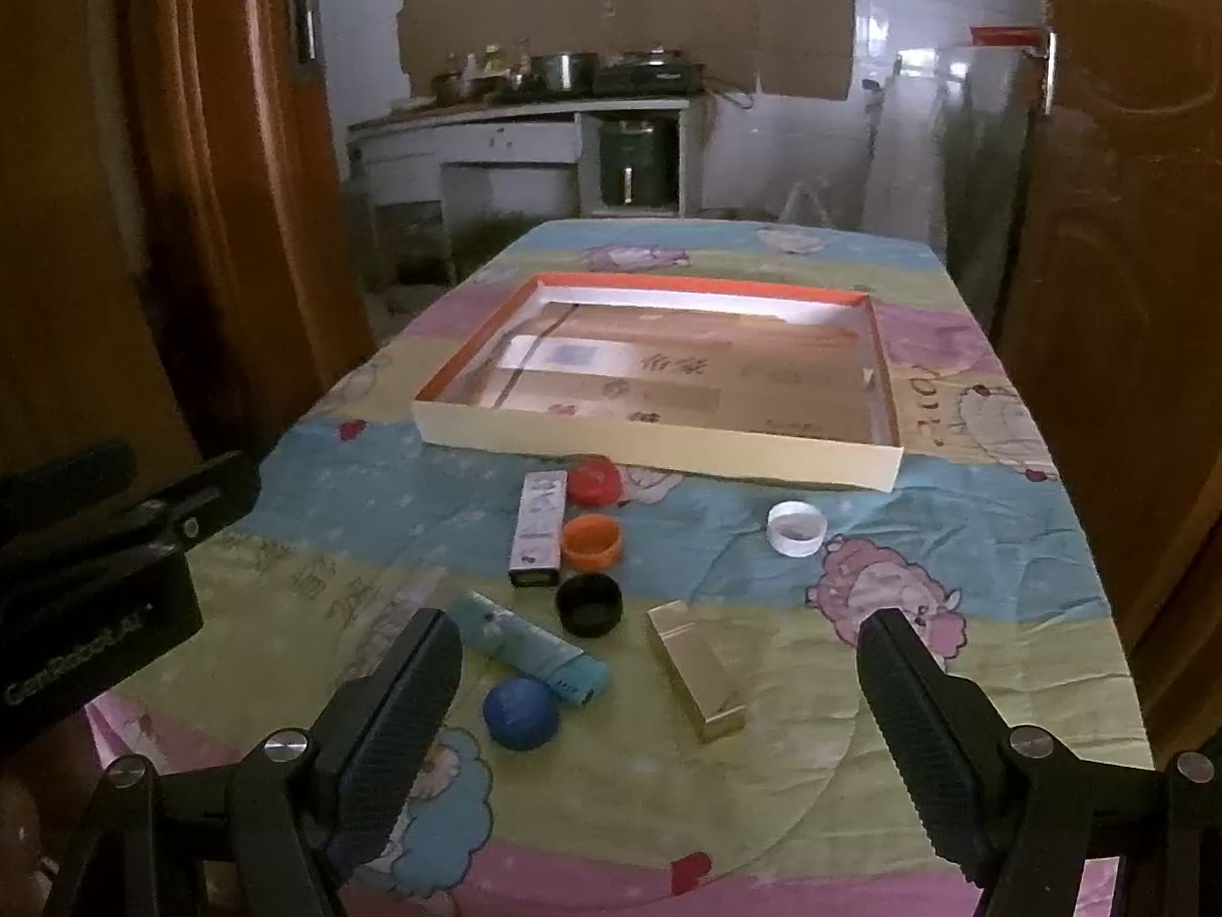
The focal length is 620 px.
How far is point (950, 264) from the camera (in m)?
1.661
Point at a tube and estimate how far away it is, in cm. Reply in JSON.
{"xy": [531, 647], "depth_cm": 25.0}
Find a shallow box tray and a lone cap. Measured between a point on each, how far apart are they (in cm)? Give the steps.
Shallow box tray: at (656, 457), depth ≈ 35.6 cm
Lone cap: at (796, 527), depth ≈ 31.0 cm
Difference across the image ≈ 8.0 cm
Depth difference = 35.6 - 31.0 = 4.6 cm
Total distance = √(difference across the image² + depth difference²) = √(8.0² + 4.6²) = 9.2 cm
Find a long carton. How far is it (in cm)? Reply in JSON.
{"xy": [538, 527], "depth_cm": 31.2}
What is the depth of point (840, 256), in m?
0.689
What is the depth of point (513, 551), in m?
0.298
